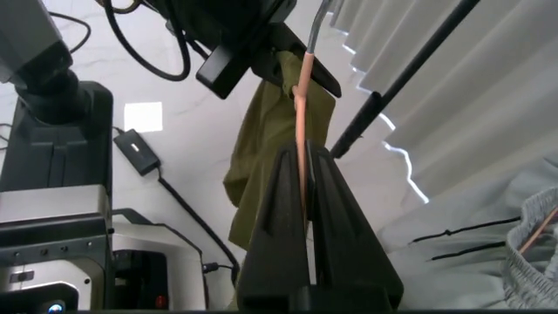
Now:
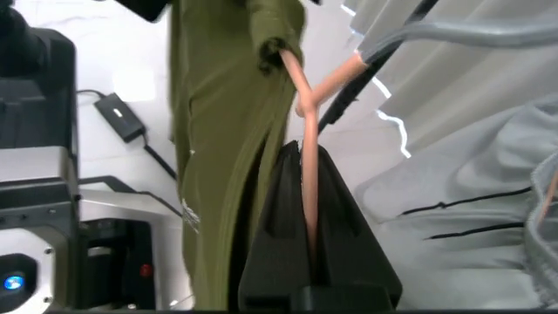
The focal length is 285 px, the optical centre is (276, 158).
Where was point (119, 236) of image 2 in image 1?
[136, 267]
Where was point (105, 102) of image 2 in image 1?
[123, 137]
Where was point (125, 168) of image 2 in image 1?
[142, 201]
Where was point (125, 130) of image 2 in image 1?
[141, 164]
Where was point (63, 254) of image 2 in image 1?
[99, 284]
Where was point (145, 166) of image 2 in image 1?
[159, 198]
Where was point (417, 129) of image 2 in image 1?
[421, 160]
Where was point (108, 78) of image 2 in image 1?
[127, 114]
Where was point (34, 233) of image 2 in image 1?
[74, 264]
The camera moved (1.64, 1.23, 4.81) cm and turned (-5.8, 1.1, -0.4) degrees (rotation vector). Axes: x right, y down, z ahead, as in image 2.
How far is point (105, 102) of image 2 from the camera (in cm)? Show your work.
Same point in image 1: (123, 137)
Lens distortion: small
With the camera's turn undone = (123, 137) rotated by (5.8, -1.1, 0.4) degrees = (114, 106)
Disparity in x = 114 - 105 = 9 px, too small to triangulate
Depth by eye ≈ 113.6 cm
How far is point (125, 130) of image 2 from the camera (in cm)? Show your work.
Same point in image 1: (141, 164)
Lens distortion: small
With the camera's turn undone = (141, 164) rotated by (5.8, -1.1, 0.4) degrees = (134, 134)
Disparity in x = 134 - 125 = 9 px, too small to triangulate
Depth by eye ≈ 111.5 cm
